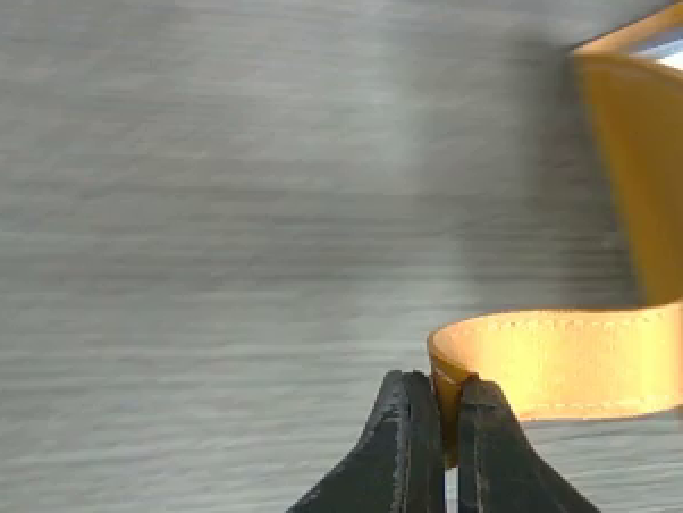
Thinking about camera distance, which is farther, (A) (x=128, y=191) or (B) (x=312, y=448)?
(B) (x=312, y=448)

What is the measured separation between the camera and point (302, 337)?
0.210 meters

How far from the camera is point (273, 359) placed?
210 millimetres

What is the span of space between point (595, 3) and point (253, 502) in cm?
14.4

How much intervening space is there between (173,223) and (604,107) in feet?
0.327

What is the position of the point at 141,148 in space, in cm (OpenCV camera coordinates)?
(-4.1, -2.2, 19.2)

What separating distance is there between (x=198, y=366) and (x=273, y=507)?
41mm

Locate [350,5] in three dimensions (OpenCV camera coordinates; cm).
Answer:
(0.2, -5.4, 19.4)

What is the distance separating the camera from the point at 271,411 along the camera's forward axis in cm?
21.2

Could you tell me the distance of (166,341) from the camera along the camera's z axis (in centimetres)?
20.3

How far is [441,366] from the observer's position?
143mm

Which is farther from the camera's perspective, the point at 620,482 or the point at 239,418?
the point at 620,482

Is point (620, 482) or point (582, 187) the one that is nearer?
point (582, 187)

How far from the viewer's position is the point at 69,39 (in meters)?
0.185

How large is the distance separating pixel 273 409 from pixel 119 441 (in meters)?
0.035

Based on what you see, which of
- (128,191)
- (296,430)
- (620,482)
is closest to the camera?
(128,191)

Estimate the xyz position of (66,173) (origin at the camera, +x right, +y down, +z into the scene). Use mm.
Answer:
(-55, -17, 191)

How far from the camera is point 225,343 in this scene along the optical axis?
20.6 cm

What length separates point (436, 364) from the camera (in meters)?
0.146

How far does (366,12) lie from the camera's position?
0.640 feet

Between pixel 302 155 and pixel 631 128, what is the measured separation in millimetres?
72

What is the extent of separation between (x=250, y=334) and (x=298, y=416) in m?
0.024

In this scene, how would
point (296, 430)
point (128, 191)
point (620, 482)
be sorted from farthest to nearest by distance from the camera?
point (620, 482) > point (296, 430) > point (128, 191)
